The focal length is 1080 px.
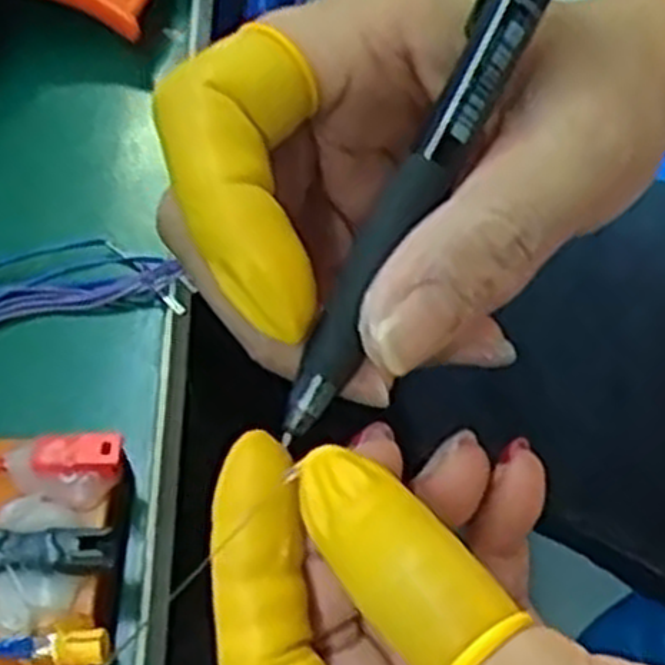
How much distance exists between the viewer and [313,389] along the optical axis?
0.678ft

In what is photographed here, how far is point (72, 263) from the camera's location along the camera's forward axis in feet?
0.953

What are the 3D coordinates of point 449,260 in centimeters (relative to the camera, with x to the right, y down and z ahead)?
(2.2, -1.3, 19.8)

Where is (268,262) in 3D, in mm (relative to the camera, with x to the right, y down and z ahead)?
(-11, -12, 198)

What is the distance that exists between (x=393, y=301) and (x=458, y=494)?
0.045 metres

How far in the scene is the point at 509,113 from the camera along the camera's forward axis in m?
0.222

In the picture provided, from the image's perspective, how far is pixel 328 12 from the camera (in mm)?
217

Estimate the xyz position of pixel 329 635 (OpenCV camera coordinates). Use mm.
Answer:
(0, 62, 219)

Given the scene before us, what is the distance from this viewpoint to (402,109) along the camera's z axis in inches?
8.97

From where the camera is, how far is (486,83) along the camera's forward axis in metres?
0.211

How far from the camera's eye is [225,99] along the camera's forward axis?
20.1 centimetres

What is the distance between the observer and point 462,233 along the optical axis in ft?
0.652

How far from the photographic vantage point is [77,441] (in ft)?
0.784
